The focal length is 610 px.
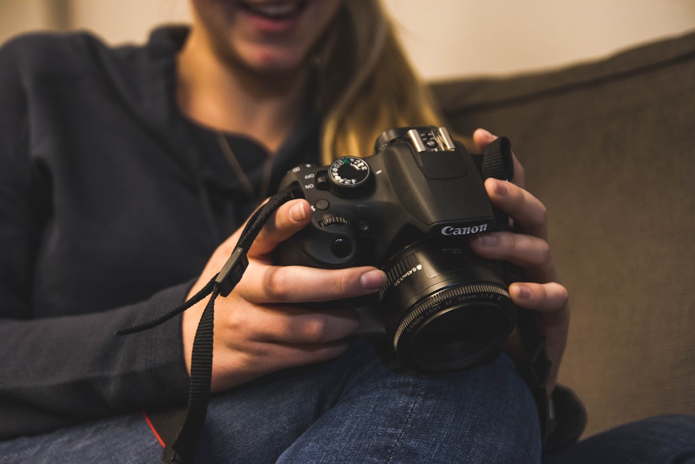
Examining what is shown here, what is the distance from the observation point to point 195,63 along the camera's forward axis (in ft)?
2.68

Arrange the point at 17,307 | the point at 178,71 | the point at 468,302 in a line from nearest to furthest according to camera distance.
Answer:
the point at 468,302, the point at 17,307, the point at 178,71

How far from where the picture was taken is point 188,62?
0.82 m

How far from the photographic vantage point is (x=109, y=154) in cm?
69

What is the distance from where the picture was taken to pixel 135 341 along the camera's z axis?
0.48m

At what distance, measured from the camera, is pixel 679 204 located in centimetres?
65

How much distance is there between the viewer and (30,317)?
26.0 inches

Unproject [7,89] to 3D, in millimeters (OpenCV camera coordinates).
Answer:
(-387, -162, 695)

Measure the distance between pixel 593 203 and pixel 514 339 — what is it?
0.26 m

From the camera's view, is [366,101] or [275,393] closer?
[275,393]

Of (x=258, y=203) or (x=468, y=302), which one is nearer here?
(x=468, y=302)

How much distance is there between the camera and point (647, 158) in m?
0.68

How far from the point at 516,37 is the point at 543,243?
67 cm

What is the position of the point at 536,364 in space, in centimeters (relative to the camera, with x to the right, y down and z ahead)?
(15, 11, 49)

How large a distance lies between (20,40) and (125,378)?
490 mm

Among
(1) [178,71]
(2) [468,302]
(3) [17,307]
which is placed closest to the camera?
(2) [468,302]

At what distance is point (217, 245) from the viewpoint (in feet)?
2.24

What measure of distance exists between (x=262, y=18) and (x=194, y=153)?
0.18 metres

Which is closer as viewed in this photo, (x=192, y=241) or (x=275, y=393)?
(x=275, y=393)

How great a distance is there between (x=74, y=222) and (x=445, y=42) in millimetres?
731

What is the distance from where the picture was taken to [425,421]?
414mm

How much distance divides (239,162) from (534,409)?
0.45 meters

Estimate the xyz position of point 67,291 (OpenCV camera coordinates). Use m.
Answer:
(-0.29, 0.06, 0.64)
